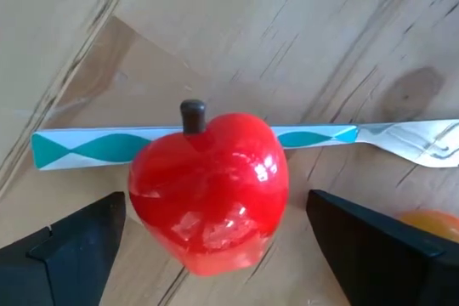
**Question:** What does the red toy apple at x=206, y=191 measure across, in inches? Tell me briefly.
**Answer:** The red toy apple at x=206, y=191 measures 2.0 inches across.

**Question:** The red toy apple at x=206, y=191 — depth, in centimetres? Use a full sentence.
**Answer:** The red toy apple at x=206, y=191 sits 8.1 centimetres from the camera.

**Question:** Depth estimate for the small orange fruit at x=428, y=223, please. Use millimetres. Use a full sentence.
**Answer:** From where the picture was taken, the small orange fruit at x=428, y=223 is about 94 millimetres away.

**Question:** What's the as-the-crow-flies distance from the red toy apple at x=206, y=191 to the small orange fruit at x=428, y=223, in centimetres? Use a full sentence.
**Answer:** Measured point to point, the red toy apple at x=206, y=191 and the small orange fruit at x=428, y=223 are 7.9 centimetres apart.

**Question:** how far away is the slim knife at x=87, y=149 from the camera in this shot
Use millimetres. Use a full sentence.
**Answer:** The slim knife at x=87, y=149 is at a depth of 99 millimetres.

